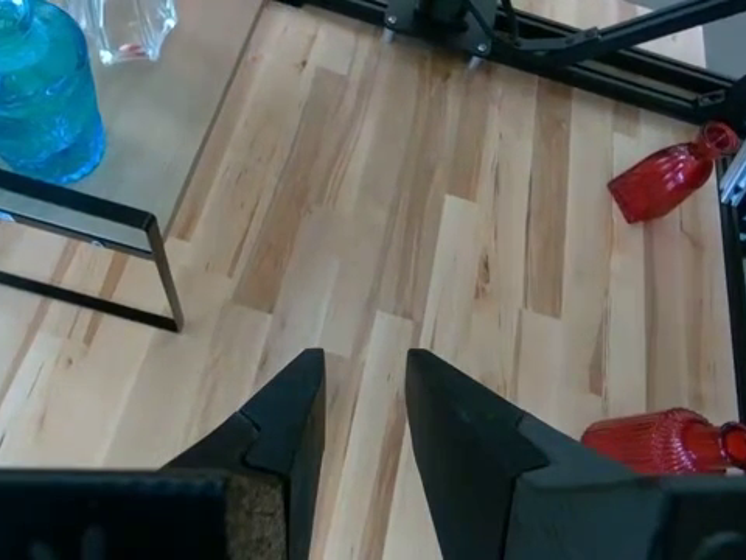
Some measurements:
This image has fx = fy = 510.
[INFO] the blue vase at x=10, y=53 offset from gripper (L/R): left 154 mm
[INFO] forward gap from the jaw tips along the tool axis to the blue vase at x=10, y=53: 151 mm
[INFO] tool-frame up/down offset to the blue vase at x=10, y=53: up 77 mm
